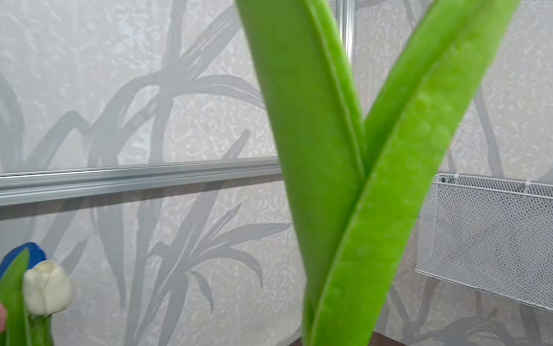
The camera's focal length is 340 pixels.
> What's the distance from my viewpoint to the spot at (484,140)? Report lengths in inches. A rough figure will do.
Approximately 25 inches.
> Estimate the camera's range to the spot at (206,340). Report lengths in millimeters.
It's roughly 655 millimeters from the lens.
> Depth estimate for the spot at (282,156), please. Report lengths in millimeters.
The camera is 73 millimeters from the spot at (282,156).
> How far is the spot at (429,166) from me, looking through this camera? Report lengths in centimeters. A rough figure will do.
Roughly 6 centimeters.
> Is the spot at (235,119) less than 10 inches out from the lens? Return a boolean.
False
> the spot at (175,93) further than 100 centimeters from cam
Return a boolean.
False
